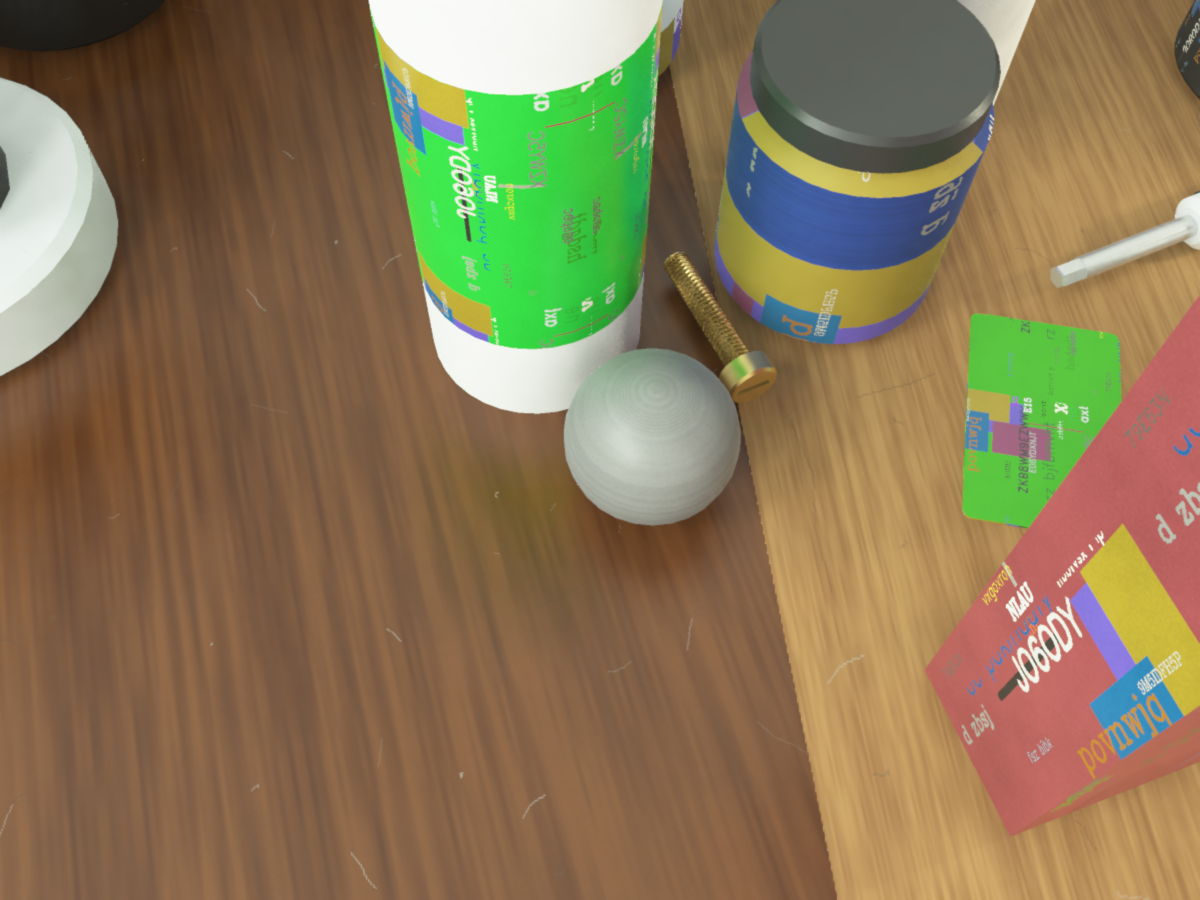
The distance from the camera to the jar at (851, 161) is 35.8 cm.
Looking at the ball and the bolt, what sits nearer the lens is the ball.
Width-wise, the ball comes in at 5.5 cm.
